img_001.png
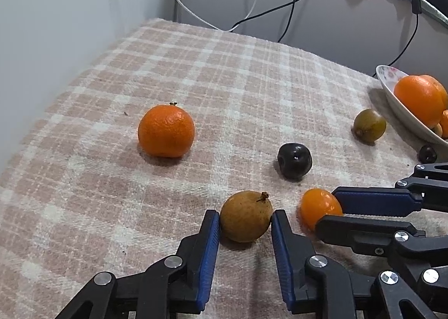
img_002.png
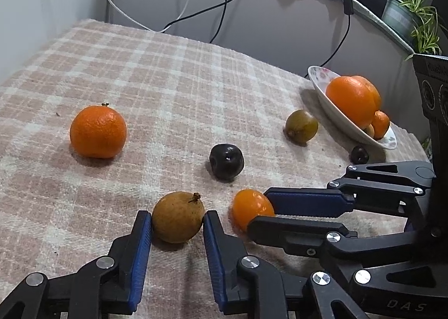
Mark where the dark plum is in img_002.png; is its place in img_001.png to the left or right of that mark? right
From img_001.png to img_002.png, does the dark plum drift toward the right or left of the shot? left
